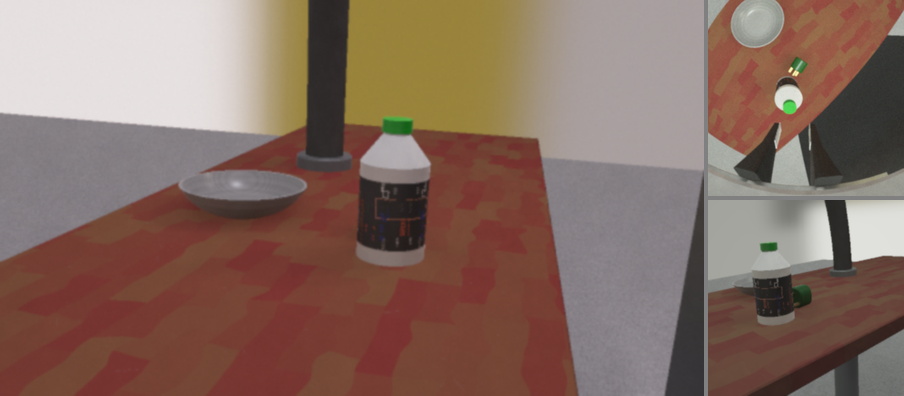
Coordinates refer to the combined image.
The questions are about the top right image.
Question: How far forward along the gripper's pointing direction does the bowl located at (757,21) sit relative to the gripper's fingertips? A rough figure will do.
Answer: approximately 242 millimetres

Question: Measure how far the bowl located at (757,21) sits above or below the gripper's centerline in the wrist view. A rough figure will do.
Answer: up by 158 millimetres

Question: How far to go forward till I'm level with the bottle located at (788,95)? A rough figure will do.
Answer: approximately 149 millimetres

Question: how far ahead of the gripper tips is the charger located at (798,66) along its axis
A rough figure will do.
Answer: approximately 225 millimetres

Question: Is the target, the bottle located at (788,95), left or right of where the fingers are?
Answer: left

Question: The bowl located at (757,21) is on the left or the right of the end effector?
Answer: left

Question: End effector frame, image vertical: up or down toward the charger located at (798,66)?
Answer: up

